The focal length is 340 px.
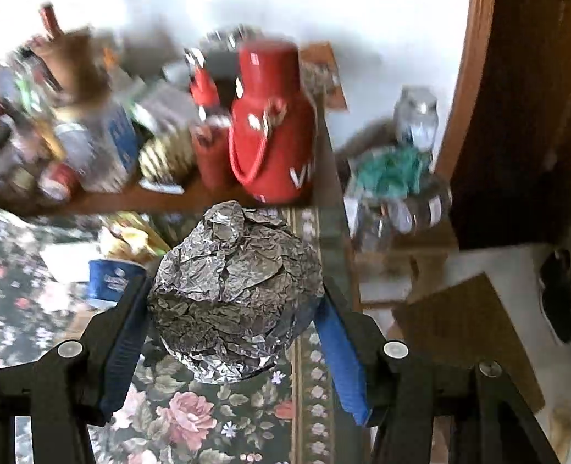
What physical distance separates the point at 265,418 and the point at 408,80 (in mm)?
681

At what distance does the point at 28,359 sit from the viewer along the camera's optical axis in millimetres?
282

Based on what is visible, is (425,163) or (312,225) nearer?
(312,225)

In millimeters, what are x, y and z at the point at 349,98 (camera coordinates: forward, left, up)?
(684, -147, 284)

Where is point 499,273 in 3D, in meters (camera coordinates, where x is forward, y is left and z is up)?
(1.122, -0.842, -0.179)

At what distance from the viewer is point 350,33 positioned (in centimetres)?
56.8

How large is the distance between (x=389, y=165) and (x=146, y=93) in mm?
457

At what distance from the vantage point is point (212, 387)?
0.926ft

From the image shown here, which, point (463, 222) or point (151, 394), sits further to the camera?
point (463, 222)

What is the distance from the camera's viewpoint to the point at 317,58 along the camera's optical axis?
0.579 metres

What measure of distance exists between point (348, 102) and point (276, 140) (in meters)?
0.426

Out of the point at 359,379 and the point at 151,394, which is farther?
the point at 151,394

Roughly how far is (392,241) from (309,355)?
1.493 ft

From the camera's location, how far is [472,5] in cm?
49.4

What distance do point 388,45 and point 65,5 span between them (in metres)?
0.662

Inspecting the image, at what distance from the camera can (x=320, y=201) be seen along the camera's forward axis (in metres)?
0.417

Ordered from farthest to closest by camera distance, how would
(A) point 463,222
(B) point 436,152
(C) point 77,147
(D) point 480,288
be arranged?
(A) point 463,222, (B) point 436,152, (D) point 480,288, (C) point 77,147

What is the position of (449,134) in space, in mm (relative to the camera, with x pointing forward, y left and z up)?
(743, -415, 226)

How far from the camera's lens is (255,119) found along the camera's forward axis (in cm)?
33.8

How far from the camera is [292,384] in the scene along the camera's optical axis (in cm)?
28.7

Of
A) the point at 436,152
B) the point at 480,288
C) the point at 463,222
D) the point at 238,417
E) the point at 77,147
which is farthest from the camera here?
the point at 463,222

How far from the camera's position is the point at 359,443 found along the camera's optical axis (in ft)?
0.812

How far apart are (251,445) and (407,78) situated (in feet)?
2.313
